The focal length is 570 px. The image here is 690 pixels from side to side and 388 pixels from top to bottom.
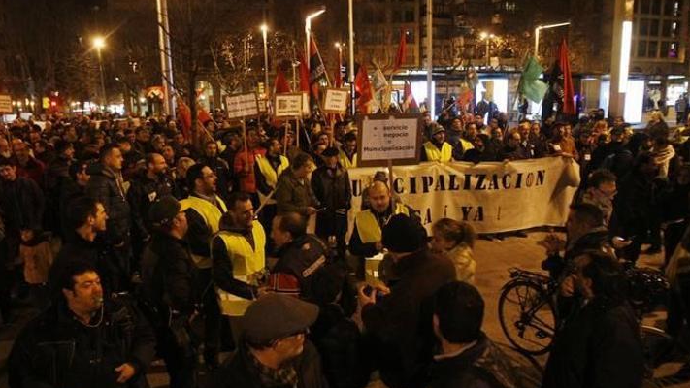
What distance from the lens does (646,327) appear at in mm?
4716

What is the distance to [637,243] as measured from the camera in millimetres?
7615

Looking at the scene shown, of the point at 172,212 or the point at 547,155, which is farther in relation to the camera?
the point at 547,155

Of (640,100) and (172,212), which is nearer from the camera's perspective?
(172,212)

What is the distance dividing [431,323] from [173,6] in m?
19.5

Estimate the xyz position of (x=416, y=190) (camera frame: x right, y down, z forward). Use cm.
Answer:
(119, -5, 942)

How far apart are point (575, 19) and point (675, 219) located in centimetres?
5681

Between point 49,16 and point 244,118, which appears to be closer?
point 244,118

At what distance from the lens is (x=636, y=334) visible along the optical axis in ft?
10.0

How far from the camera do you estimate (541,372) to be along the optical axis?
5.34 m

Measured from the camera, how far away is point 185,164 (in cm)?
858

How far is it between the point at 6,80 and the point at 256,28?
24428mm

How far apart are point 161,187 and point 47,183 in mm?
2450

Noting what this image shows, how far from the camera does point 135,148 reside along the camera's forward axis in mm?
11741

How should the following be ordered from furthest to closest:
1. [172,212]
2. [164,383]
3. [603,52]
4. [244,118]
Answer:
[603,52] → [244,118] → [164,383] → [172,212]

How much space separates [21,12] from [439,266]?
52.9 m

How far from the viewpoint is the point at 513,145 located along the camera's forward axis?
35.5 feet

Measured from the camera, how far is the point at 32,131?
1607 cm

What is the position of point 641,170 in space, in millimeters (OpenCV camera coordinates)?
(4158, -331, 7949)

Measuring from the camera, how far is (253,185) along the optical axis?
32.2ft

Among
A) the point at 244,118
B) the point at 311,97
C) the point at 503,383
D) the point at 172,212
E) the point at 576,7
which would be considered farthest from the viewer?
the point at 576,7

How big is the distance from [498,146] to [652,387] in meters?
7.72

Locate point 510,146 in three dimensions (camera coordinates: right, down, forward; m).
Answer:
(3.16, -0.90, 10.84)
